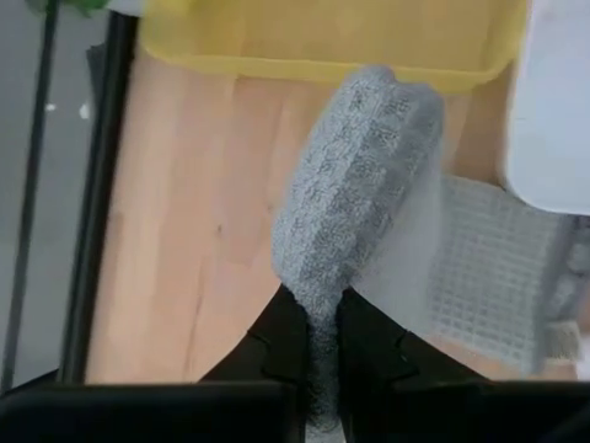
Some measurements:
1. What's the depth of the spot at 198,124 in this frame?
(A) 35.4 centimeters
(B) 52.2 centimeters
A
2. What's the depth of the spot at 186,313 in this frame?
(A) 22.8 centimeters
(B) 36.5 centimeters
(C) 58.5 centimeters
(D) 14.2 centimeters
B
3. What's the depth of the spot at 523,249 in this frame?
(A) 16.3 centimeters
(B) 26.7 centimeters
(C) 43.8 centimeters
B
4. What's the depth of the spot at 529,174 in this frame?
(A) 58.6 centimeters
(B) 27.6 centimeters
B
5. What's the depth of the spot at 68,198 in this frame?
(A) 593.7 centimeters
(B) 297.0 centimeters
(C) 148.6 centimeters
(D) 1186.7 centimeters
C
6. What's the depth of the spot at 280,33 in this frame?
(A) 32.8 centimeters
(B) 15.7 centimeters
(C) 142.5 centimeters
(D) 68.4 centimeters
A
